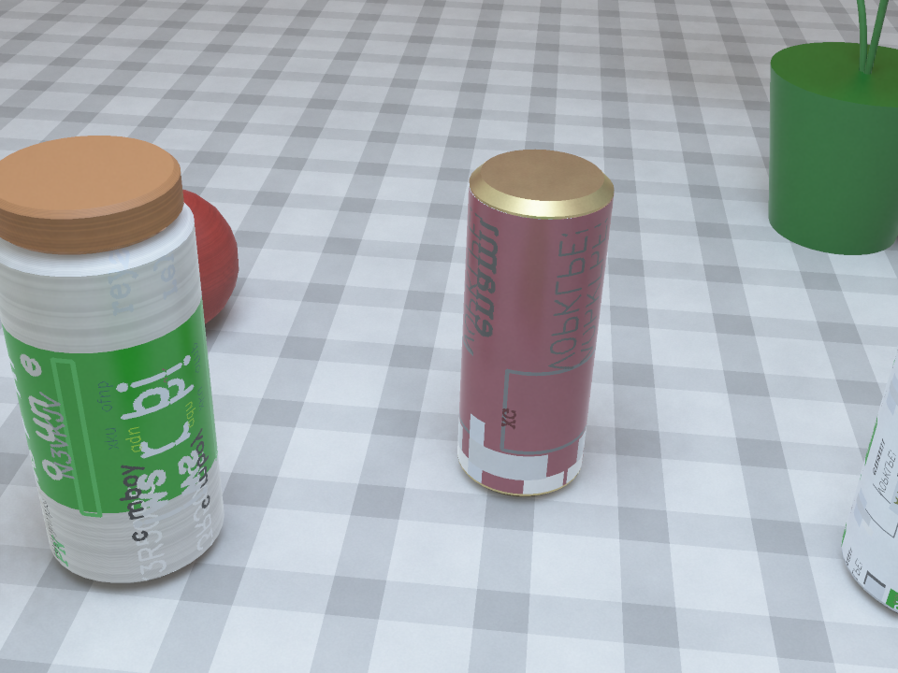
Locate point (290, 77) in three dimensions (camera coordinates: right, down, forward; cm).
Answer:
(-12.2, -20.0, 87.2)

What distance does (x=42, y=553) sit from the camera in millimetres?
429

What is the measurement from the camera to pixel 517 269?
0.404 meters

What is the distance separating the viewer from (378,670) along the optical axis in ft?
1.267

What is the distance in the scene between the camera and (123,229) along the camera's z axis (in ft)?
1.120

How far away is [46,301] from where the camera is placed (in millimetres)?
346

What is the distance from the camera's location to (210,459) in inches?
16.19

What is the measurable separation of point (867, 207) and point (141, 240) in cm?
43.3

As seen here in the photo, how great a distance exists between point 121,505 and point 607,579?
18.0 cm

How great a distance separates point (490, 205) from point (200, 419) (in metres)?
0.127

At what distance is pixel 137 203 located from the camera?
34.1 cm

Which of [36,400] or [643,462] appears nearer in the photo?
[36,400]

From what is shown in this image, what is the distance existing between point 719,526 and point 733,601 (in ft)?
0.134

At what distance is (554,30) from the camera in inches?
38.96

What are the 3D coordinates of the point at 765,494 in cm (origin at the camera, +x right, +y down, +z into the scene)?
(13.2, 6.6, 47.1)

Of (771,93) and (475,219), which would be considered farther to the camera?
(771,93)

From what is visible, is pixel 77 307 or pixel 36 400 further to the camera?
pixel 36 400
